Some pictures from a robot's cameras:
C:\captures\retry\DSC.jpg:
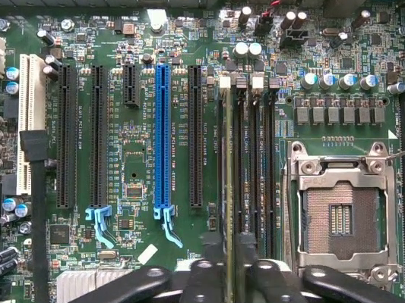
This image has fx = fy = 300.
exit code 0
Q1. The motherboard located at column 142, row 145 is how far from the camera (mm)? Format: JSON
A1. {"value_mm": 199}

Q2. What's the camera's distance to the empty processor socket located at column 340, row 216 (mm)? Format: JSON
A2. {"value_mm": 195}

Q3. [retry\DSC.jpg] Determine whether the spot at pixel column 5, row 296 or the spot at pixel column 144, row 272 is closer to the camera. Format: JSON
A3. {"value": "spot at pixel column 144, row 272"}

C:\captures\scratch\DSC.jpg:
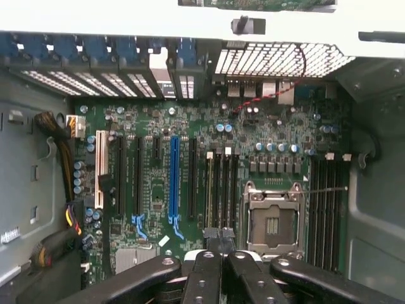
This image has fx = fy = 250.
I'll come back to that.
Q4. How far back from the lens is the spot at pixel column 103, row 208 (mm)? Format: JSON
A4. {"value_mm": 275}

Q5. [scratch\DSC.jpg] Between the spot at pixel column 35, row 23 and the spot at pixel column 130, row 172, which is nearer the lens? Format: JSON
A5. {"value": "spot at pixel column 35, row 23"}

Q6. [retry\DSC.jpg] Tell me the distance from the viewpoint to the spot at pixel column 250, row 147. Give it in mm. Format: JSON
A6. {"value_mm": 197}

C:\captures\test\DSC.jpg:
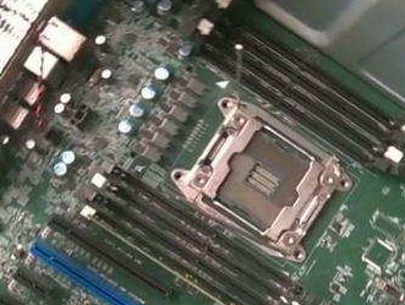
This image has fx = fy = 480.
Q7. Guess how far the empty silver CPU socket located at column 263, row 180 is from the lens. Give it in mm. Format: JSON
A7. {"value_mm": 320}

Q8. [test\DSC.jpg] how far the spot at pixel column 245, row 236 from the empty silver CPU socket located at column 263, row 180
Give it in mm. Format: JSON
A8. {"value_mm": 38}

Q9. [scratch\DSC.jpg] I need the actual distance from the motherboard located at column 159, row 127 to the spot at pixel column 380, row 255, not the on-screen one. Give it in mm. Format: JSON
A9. {"value_mm": 271}

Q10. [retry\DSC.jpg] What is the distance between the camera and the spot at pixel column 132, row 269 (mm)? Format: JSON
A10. {"value_mm": 195}

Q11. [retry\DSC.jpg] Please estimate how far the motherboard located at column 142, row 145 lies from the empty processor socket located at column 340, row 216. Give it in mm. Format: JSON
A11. {"value_mm": 140}

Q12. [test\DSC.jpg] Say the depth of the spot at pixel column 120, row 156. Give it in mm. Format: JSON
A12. {"value_mm": 317}

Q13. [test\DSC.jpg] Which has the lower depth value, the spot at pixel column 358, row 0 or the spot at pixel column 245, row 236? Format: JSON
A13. {"value": "spot at pixel column 358, row 0"}

